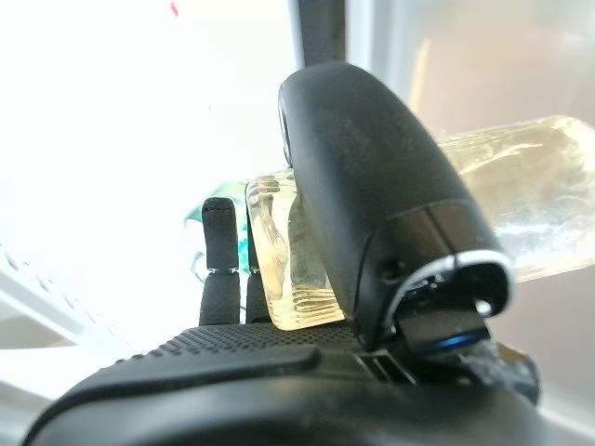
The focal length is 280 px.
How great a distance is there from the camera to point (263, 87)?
40.8 centimetres

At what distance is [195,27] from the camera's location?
312 millimetres

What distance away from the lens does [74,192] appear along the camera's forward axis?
262 mm

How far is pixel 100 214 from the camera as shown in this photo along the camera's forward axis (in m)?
0.289

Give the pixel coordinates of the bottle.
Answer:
(530, 199)

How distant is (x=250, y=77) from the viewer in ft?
1.312

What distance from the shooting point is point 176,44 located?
30.1 cm
